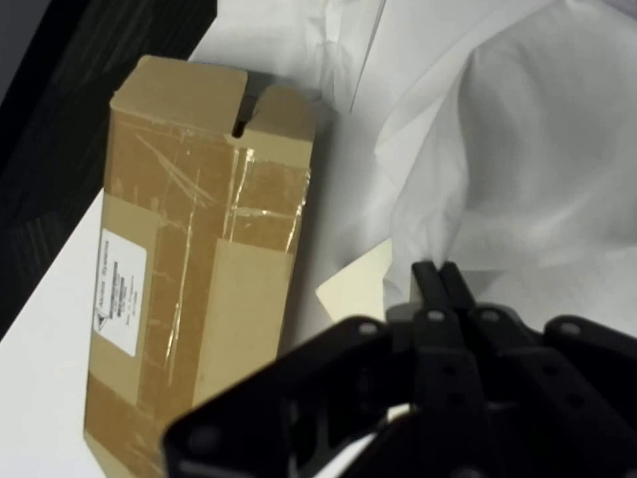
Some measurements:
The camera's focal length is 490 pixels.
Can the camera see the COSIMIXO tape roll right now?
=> nope
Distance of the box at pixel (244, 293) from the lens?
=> 27.4cm
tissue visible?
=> yep
